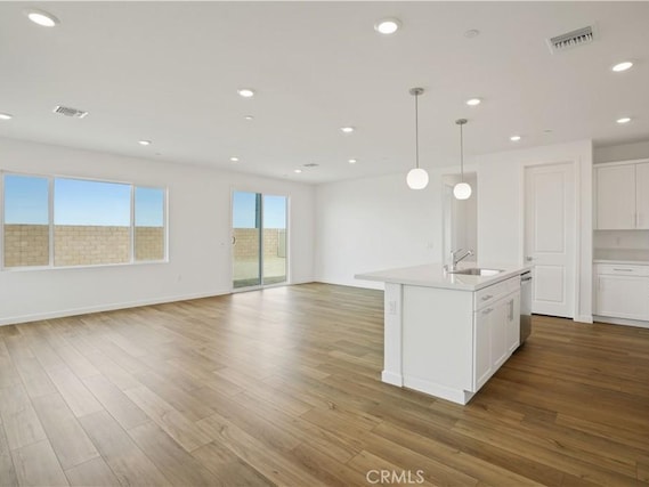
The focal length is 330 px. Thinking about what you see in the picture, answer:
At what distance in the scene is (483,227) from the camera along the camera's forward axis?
5.73m

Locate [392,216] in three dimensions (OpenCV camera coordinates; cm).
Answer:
(164, -65, 786)

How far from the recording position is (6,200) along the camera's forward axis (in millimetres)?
5099

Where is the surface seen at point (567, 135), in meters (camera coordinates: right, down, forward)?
(3.39, -1.51, 4.50)

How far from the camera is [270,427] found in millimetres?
2308

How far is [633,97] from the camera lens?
324 centimetres

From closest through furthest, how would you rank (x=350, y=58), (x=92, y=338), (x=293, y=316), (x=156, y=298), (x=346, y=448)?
(x=346, y=448) → (x=350, y=58) → (x=92, y=338) → (x=293, y=316) → (x=156, y=298)

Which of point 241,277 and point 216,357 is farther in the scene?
point 241,277

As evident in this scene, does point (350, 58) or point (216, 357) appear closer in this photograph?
point (350, 58)

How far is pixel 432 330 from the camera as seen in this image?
2715 mm

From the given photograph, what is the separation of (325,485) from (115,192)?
6136 mm

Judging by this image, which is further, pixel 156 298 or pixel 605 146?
pixel 156 298

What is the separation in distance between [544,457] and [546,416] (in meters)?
0.53

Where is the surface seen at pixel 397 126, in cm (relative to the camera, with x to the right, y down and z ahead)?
(95, -151, 425)

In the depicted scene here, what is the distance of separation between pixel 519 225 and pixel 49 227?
24.6 feet

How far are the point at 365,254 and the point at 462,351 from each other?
19.4ft

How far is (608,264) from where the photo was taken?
469 cm

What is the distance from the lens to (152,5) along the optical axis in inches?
80.2

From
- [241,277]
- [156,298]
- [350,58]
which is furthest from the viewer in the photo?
[241,277]

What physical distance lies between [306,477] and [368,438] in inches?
19.8

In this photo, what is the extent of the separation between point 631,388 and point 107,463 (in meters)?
3.94

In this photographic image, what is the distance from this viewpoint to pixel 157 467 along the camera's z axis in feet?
6.35

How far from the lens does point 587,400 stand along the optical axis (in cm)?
255
